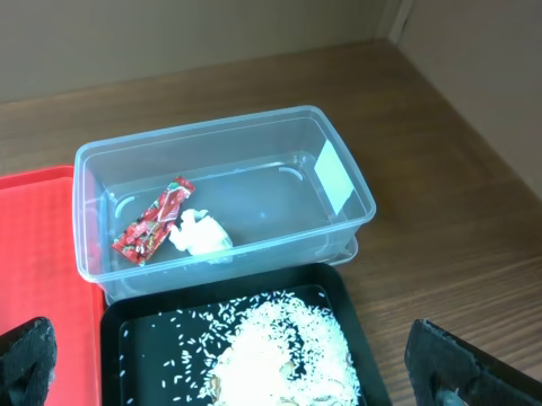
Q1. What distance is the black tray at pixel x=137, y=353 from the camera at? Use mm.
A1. 399 mm

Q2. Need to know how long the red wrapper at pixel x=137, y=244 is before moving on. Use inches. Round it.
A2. 5 in

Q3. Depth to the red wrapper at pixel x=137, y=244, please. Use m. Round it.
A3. 0.46 m

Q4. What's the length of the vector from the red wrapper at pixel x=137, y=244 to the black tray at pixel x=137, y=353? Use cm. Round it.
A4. 13 cm

